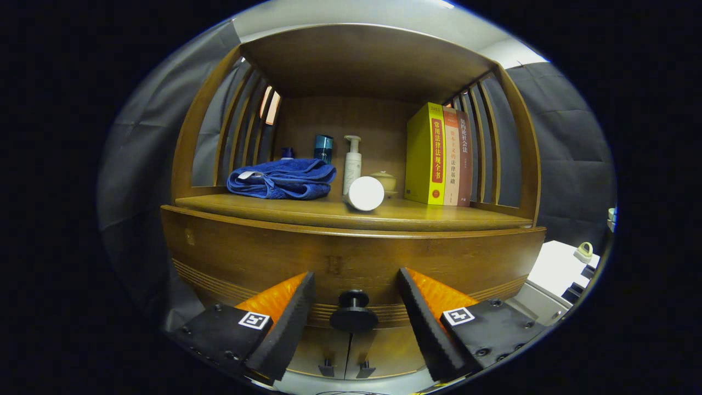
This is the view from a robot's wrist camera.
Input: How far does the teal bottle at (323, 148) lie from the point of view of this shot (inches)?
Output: 20.0in
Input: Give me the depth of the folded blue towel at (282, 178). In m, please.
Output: 0.270m
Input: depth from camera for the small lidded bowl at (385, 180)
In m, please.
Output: 0.479m
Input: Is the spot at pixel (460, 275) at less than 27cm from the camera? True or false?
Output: true
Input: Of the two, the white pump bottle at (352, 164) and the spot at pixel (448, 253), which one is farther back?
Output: the white pump bottle at (352, 164)
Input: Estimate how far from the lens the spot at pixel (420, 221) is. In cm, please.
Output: 17.0cm
